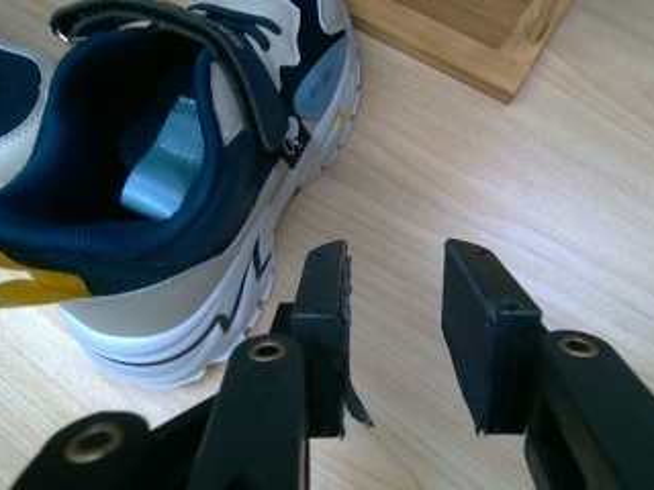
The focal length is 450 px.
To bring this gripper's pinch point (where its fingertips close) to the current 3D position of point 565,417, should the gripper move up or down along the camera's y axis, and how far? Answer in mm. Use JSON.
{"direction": "down", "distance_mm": 18}

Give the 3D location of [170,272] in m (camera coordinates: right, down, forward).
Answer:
(-0.051, 0.009, 0.151)

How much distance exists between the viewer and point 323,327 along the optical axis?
0.253 ft

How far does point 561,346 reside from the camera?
0.068 metres

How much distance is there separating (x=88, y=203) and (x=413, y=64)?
18.1cm

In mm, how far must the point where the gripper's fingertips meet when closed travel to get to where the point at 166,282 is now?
83

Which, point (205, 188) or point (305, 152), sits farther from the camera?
point (305, 152)

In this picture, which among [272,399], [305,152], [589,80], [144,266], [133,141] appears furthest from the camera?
[589,80]

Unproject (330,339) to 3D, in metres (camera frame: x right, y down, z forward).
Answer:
(0.001, 0.016, 0.077)

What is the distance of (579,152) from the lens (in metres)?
0.223

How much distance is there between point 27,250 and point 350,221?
5.41 inches

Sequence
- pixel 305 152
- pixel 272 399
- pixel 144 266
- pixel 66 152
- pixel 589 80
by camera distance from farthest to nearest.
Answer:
pixel 589 80 → pixel 305 152 → pixel 66 152 → pixel 144 266 → pixel 272 399

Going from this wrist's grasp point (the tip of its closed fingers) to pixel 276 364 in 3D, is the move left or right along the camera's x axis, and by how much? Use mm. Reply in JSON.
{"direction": "left", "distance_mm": 25}

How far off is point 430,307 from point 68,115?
0.164m

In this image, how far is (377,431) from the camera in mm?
194

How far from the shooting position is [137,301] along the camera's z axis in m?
0.153

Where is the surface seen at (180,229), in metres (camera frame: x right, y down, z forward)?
(-0.046, -0.005, 0.144)

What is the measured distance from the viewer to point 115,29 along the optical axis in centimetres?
16.2

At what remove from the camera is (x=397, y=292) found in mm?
211

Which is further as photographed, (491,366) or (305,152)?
(305,152)

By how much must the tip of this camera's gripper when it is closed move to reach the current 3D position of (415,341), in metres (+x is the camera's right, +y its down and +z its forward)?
(0.024, 0.039, 0.092)

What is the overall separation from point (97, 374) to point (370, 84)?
202mm

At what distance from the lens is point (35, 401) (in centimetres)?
21.3

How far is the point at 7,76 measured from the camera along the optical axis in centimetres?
21.9

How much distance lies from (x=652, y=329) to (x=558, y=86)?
13.6 cm

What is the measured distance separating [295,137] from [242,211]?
4.0 cm

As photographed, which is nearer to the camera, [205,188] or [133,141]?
[205,188]
